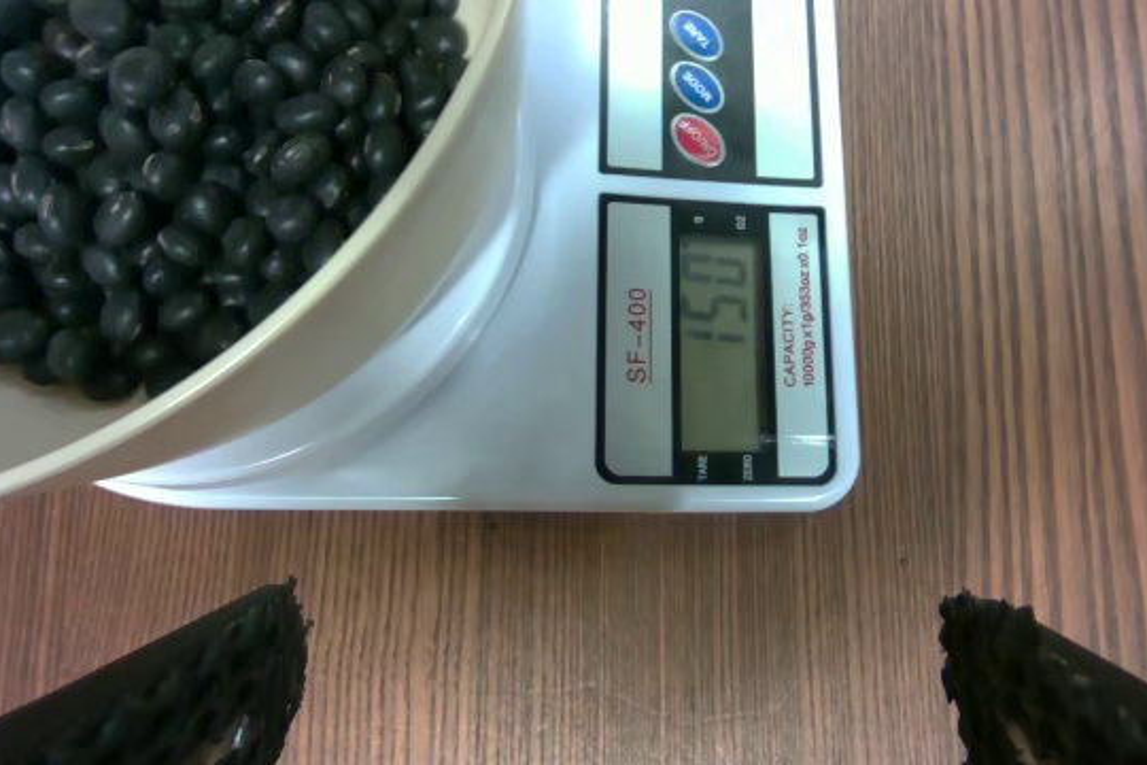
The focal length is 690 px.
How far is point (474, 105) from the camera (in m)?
0.081
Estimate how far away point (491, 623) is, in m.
0.168
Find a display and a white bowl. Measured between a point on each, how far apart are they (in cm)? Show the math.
Display: at (716, 262), depth ≈ 16.4 cm
White bowl: at (283, 360), depth ≈ 7.9 cm
Offset across the image ≈ 6.4 cm
Depth offset = 16.4 - 7.9 = 8.5 cm
Distance = √(offset across the image² + depth offset²) = √(6.4² + 8.5²) = 10.6 cm
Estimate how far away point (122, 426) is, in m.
0.071
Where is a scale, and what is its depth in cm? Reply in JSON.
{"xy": [619, 372], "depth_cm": 15.6}
